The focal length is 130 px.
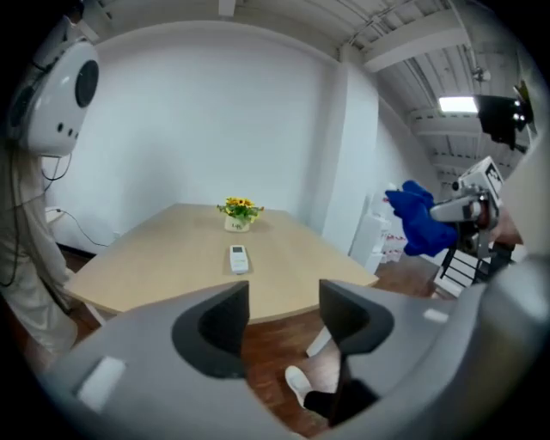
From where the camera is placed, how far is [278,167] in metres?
1.048

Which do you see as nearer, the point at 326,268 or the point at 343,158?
the point at 326,268

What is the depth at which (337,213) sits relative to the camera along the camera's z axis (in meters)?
1.043

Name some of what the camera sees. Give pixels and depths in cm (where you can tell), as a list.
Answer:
- white remote control (237,257): 36.6 cm
- bunched blue cloth (420,220)

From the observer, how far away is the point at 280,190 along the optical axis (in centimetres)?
111.4

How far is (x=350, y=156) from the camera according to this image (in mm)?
922

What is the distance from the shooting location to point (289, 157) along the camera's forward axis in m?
1.051

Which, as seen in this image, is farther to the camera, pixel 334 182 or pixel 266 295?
pixel 334 182

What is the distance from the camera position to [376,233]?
108.3cm

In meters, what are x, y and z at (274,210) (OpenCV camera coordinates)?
(-0.016, -0.052, 1.096)

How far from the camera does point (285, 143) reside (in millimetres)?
1004

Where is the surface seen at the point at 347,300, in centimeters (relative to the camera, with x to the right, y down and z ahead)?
(4.8, 5.6, 7.2)

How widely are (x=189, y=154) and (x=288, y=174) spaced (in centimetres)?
81.4

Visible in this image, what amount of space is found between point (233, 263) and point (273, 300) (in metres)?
0.147

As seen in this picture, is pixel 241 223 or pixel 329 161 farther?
pixel 329 161

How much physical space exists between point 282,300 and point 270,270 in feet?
0.363

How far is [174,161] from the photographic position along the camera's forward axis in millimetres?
797

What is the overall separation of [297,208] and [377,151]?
1.278m
